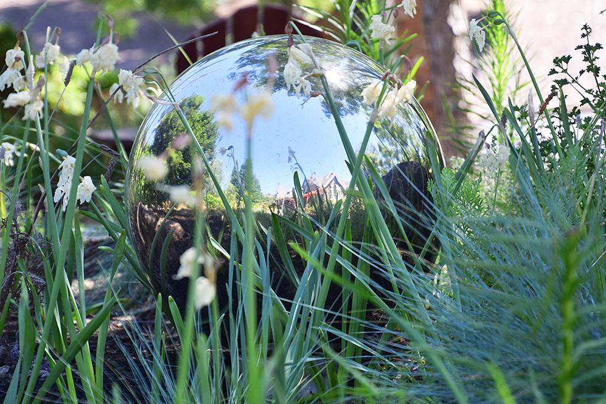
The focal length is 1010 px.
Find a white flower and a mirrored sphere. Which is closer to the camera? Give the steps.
White flower: at (64, 181), depth ≈ 87.5 cm
Mirrored sphere: at (272, 147), depth ≈ 97.9 cm
Depths: 87.5 < 97.9
Closer: white flower
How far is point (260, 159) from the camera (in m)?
0.977
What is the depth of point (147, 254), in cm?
104.0
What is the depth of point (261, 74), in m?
1.021
